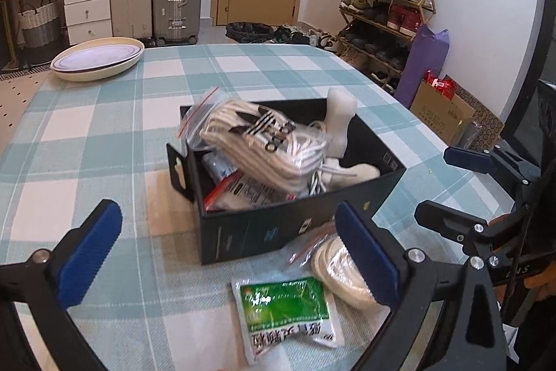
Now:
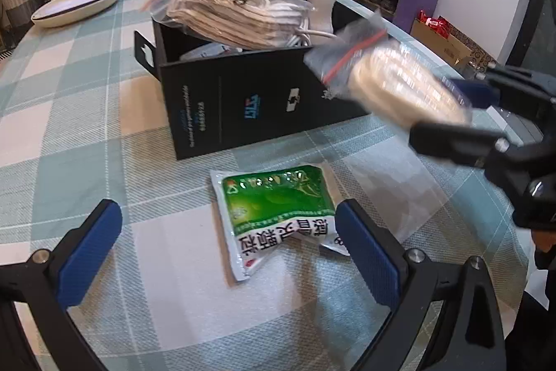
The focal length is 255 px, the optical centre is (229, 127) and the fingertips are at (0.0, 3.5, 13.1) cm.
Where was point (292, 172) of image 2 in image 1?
[297, 283]
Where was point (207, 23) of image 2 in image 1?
[237, 151]
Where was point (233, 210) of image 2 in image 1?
[249, 313]
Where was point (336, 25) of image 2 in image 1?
[349, 137]
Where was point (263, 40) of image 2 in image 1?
[288, 185]
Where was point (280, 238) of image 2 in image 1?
[283, 337]
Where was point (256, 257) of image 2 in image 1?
[263, 349]
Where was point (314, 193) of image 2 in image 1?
[313, 301]
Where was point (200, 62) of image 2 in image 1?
[234, 212]
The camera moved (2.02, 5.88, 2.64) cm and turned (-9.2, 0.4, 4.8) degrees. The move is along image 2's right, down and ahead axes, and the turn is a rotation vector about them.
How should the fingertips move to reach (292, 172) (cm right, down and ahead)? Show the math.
Match in image 1: (297, 283)
Lens distortion: too large to triangulate
Depth ≈ 15.3 cm
Right of the camera ≈ 3.9 cm
Down from the camera ≈ 2.8 cm
Offset = (right, down, depth) − fingertips = (3.9, 2.8, 15.3) − (0.0, 3.5, 13.1) = (3.9, -0.7, 2.2) cm
Would the fingertips close on that exact spot? no
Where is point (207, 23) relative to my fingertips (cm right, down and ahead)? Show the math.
Match in image 1: (237, 151)
Lens distortion: too large to triangulate
Depth ≈ 15.2 cm
Right of the camera ≈ -1.4 cm
Down from the camera ≈ -6.6 cm
Offset = (right, down, depth) − fingertips = (-1.4, -6.6, 15.2) − (0.0, 3.5, 13.1) = (-1.4, -10.1, 2.1) cm
Would the fingertips close on that exact spot? no
